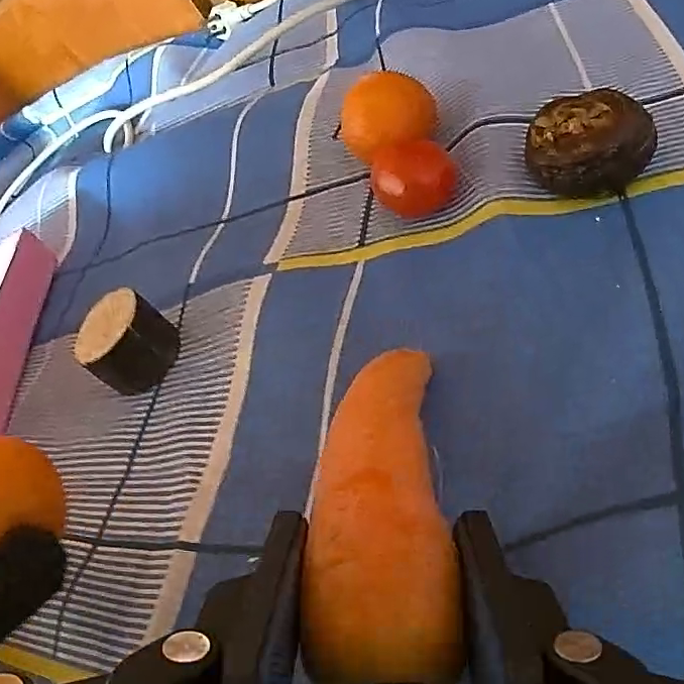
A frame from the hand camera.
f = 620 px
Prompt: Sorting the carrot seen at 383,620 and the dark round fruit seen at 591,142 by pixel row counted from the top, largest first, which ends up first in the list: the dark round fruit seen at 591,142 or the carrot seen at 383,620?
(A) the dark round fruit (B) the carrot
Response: (B) the carrot

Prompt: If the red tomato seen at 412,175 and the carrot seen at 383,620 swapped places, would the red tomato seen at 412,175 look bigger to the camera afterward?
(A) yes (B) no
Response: (A) yes

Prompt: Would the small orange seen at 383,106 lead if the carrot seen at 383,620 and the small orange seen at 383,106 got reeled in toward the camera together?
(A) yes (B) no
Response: (B) no

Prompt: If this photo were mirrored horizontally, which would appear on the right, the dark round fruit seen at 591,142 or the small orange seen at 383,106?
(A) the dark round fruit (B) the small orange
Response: (B) the small orange

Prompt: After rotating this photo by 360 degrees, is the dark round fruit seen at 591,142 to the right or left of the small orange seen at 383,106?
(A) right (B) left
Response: (A) right

